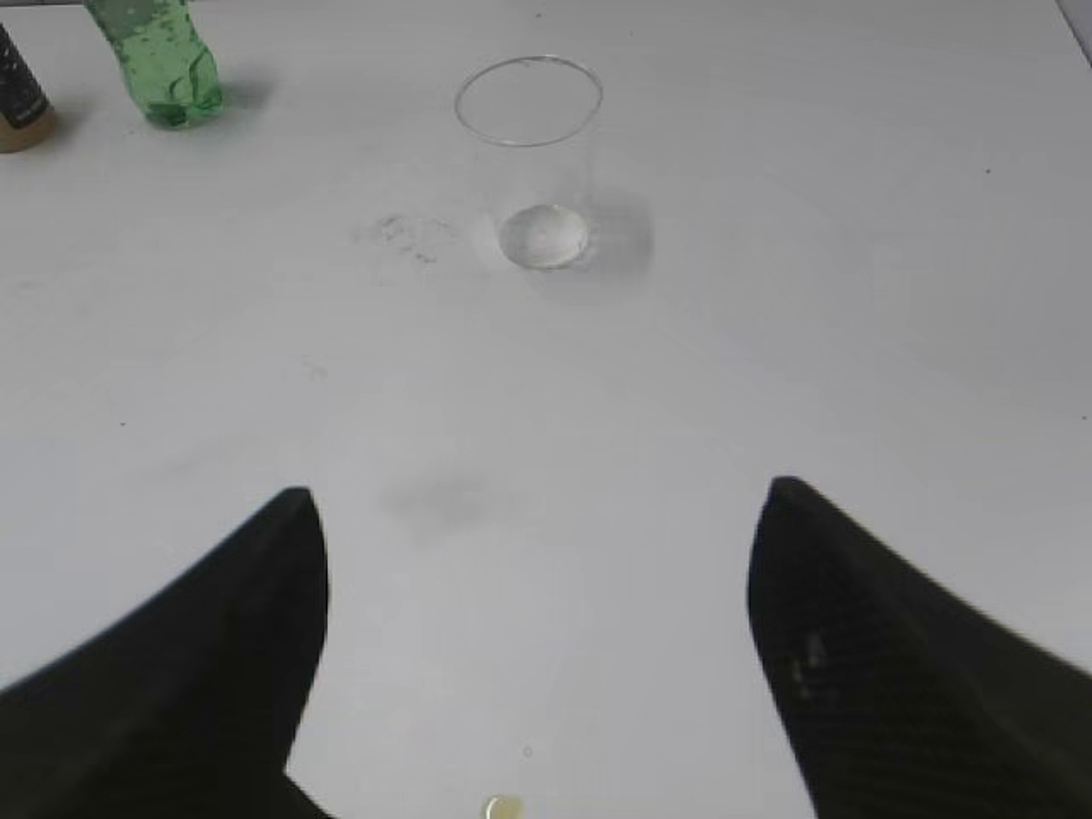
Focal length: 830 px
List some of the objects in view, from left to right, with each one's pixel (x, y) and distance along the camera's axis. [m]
black and brown bottle: [26, 115], 0.560 m
green plastic bottle: [169, 72], 0.550 m
clear glass cup: [531, 121], 0.465 m

